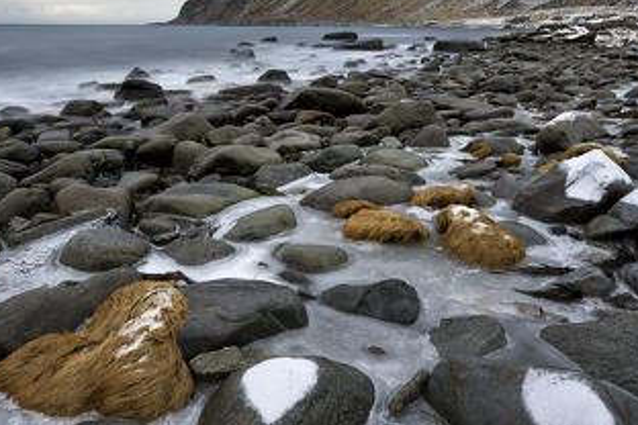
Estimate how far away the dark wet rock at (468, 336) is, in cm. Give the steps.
Edges: (429, 337), (506, 335)
Actual size: about 39.7 cm
Size in pixels = sqrt((506 - 429)^2 + (337 - 335)^2) = 77 px
Focal length: about 520 px
Depth = focal length * actual size / size in pixels = 520 * 39.7 / 77 = 268.1 cm
